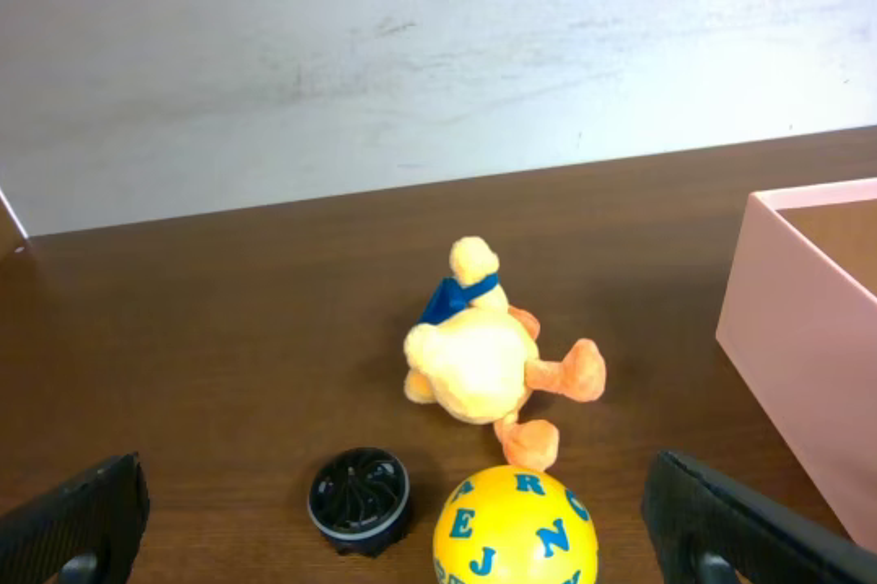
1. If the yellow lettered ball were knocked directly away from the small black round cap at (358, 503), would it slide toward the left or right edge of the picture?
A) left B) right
B
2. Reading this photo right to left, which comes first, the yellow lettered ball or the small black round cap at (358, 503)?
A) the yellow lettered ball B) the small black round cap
A
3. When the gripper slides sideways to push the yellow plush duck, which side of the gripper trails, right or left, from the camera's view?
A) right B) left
B
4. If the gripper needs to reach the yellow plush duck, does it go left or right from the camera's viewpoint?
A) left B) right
B
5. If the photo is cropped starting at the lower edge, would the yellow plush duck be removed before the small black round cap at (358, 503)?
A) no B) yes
A
